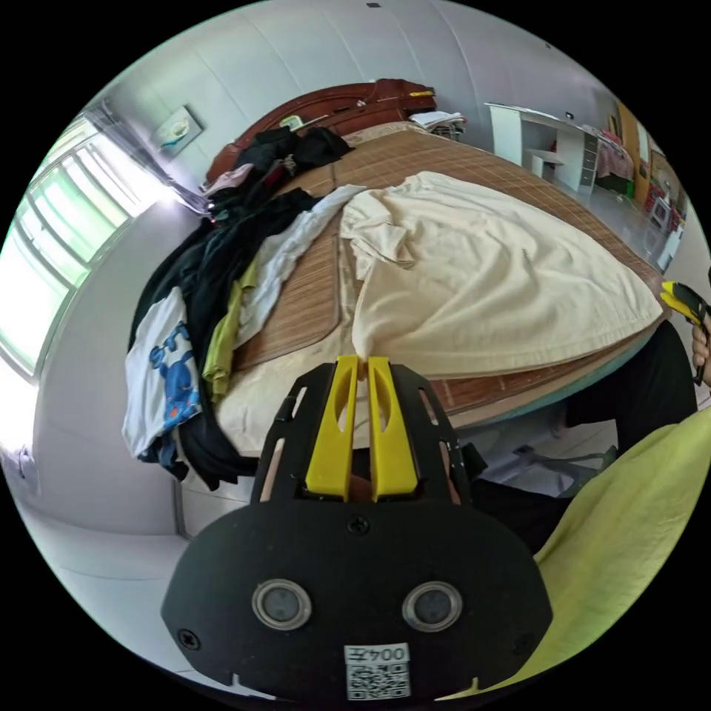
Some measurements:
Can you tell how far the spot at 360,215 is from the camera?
50.2 cm

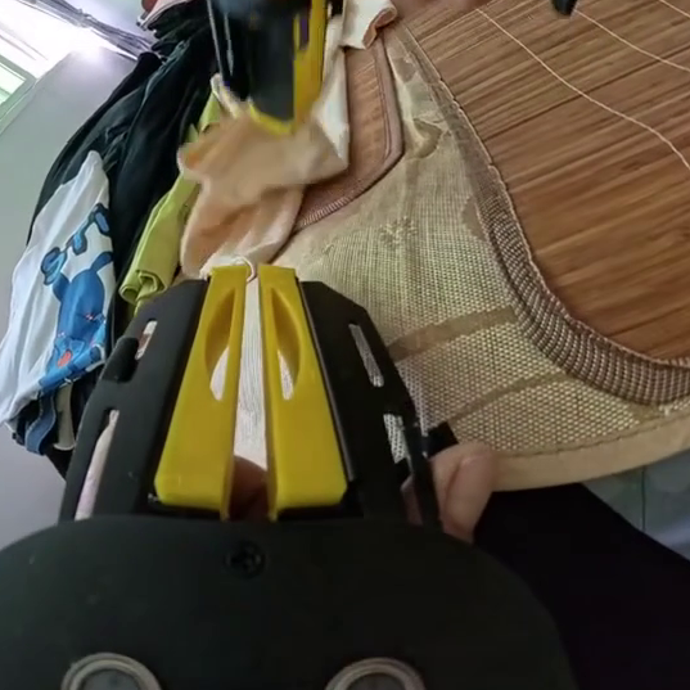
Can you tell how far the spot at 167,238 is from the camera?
34.8 cm

